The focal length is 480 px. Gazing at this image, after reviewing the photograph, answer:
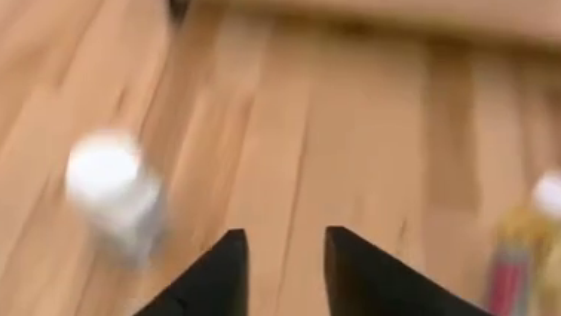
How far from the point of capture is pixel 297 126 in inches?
14.83

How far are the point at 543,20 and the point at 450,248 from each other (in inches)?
8.22

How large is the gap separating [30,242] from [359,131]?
251 millimetres

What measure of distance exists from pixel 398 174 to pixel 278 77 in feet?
0.409

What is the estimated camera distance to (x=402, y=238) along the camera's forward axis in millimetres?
335

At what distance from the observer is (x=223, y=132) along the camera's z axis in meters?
0.367

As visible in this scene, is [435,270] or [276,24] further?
[276,24]

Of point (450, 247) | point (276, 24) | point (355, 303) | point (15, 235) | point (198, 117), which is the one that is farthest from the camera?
point (276, 24)

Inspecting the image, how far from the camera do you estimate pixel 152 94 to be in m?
0.379

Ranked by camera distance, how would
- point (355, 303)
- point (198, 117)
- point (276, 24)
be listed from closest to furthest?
point (355, 303) → point (198, 117) → point (276, 24)

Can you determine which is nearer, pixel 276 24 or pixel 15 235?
pixel 15 235

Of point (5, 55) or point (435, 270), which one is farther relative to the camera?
point (5, 55)

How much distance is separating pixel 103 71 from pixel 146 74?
3.6 centimetres

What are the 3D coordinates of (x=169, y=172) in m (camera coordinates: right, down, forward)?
(-0.080, 0.011, 0.343)

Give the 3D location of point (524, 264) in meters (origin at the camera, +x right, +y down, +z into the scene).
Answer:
(0.157, 0.069, 0.323)

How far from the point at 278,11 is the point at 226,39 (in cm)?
6.0

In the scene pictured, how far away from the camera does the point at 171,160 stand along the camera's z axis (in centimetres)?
34.9

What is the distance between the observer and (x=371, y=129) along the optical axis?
1.257 feet

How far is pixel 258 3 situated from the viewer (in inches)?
17.61

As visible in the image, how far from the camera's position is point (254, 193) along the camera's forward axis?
0.342 metres

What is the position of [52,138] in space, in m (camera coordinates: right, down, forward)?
(-0.171, -0.015, 0.347)

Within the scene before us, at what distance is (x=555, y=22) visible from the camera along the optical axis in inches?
15.87

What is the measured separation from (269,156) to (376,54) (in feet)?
0.476
